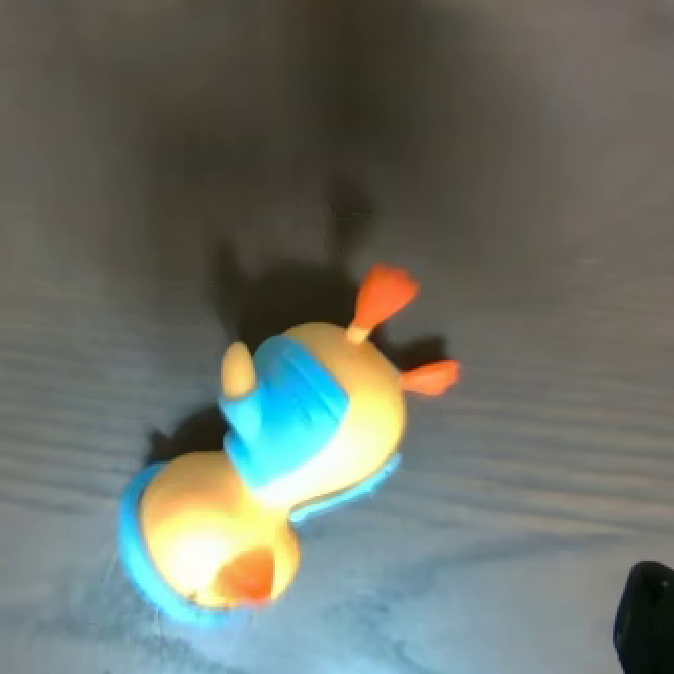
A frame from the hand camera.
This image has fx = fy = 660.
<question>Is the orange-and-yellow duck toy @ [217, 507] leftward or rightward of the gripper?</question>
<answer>Looks like left.</answer>
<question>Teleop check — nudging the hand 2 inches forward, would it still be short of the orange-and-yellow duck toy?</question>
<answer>Yes</answer>
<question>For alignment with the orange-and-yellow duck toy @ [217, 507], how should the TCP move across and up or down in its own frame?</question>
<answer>You'd move 0.9 inches to the left and 1.8 inches down.</answer>
